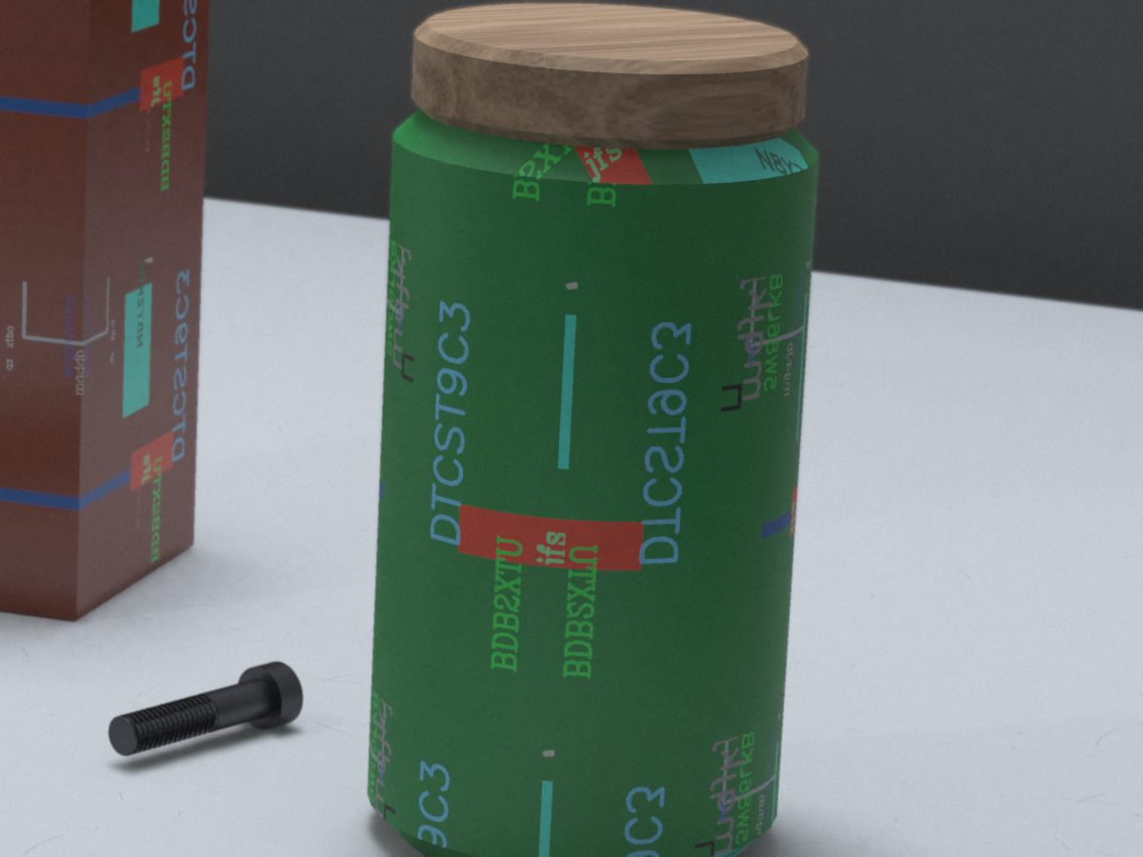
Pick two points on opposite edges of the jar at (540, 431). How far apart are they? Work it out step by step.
Actual size ≈ 7.3 cm
Edges: (381, 425), (800, 441)
Size in pixels = √((800 - 381)² + (441 - 425)²) = 419 px
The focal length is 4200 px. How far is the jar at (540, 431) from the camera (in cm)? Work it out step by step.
Depth = focal length · actual size / size in pixels = 4200 · 7.3 / 419 = 73.2 cm
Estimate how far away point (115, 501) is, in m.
0.886
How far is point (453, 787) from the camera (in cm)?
72.8
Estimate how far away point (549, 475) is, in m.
0.709
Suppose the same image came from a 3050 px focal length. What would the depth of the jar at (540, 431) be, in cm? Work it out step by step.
Depth = focal length · actual size / size in pixels = 3050 · 7.3 / 419 = 53.1 cm
